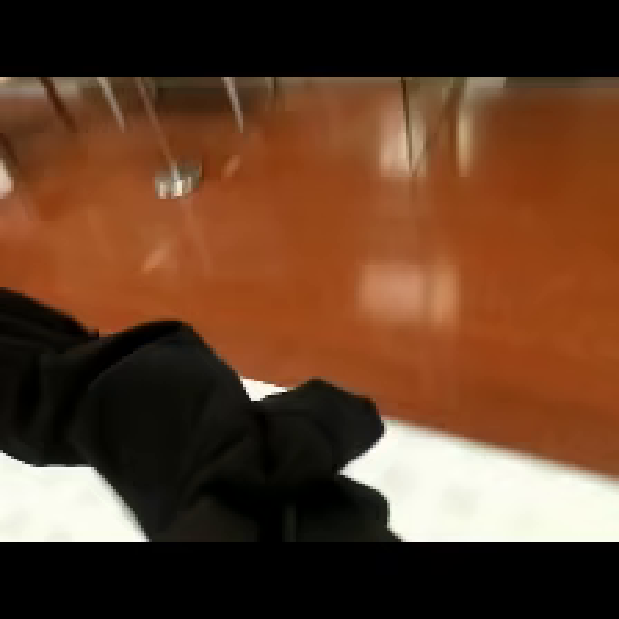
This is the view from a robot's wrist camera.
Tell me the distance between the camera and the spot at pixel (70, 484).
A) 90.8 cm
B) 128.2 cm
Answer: A) 90.8 cm
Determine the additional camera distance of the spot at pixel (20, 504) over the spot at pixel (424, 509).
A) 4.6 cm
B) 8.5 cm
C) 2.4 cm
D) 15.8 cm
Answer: D) 15.8 cm
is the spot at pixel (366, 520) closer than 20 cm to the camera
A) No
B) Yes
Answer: B) Yes
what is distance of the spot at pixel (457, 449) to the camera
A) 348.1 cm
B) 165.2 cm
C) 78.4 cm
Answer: C) 78.4 cm
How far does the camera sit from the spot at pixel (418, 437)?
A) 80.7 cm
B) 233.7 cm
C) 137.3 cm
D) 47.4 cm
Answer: A) 80.7 cm
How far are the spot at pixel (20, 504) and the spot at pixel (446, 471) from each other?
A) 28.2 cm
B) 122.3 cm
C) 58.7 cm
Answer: C) 58.7 cm
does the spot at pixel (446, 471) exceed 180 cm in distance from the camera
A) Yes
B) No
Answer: B) No
